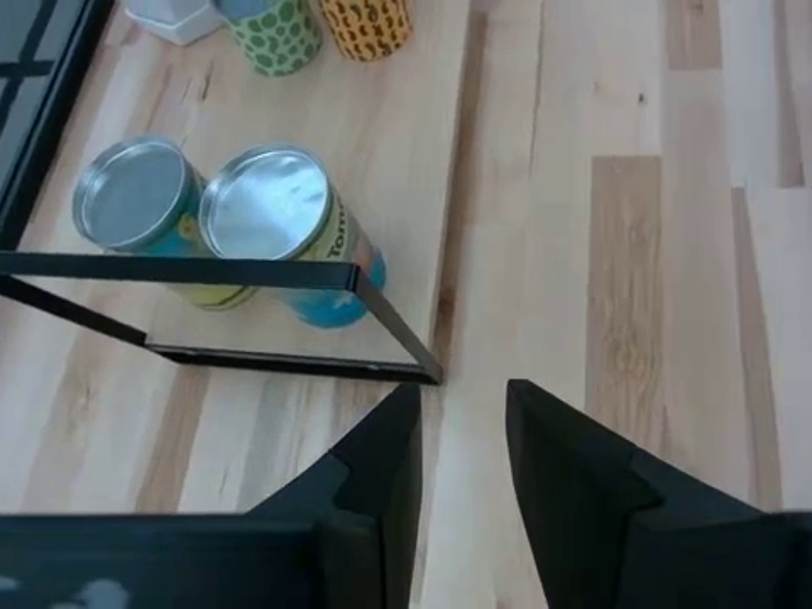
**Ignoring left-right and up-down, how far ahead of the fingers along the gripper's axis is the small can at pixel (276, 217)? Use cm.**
17.1cm

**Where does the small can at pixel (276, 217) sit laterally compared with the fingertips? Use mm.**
left by 77mm

